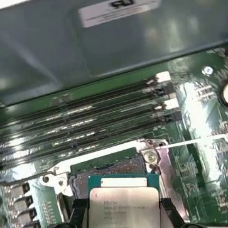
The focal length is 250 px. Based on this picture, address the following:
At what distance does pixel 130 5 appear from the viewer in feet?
0.29

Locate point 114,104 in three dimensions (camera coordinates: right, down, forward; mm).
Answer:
(0, -7, 193)

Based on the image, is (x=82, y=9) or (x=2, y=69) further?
(x=2, y=69)

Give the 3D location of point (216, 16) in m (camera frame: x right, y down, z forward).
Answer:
(0.054, -0.051, 0.130)

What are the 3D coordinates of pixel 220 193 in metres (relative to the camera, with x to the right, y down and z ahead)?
(0.083, 0.062, 0.196)

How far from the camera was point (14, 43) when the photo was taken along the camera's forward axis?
9.3cm

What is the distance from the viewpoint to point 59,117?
193 mm

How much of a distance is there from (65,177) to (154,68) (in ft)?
0.36

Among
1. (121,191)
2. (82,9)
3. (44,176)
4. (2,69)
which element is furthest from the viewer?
(44,176)

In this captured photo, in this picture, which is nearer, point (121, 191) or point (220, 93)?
point (121, 191)

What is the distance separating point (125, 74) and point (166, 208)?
4.04 inches

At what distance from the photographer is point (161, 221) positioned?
14.4cm

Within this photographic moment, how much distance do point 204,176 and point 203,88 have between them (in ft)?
0.23

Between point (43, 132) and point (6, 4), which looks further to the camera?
point (43, 132)

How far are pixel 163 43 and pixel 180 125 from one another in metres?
0.07

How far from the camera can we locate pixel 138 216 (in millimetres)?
149

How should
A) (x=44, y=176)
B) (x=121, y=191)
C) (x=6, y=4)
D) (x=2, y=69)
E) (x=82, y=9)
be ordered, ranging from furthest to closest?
(x=44, y=176) > (x=121, y=191) > (x=2, y=69) > (x=82, y=9) > (x=6, y=4)

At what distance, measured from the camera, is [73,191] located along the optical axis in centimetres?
18.9

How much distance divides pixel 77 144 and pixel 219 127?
11.2cm

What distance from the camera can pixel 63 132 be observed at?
0.631 ft

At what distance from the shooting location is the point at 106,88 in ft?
0.64

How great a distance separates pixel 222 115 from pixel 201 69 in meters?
0.04

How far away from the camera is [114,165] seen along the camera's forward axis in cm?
19.1
